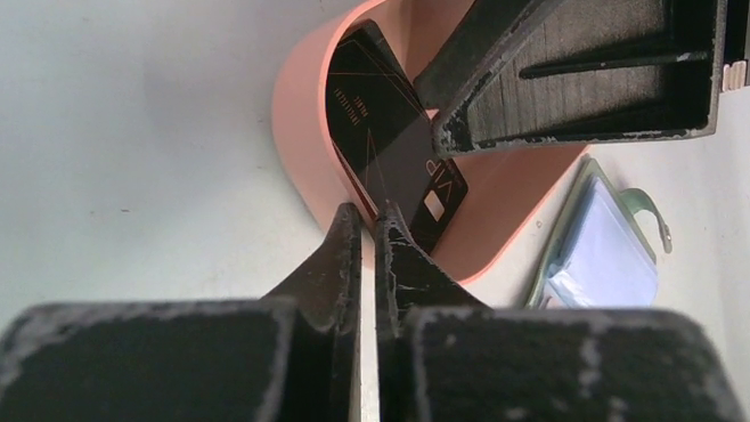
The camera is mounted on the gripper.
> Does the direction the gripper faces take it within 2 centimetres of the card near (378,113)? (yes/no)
Yes
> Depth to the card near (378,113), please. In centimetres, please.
18.7 centimetres
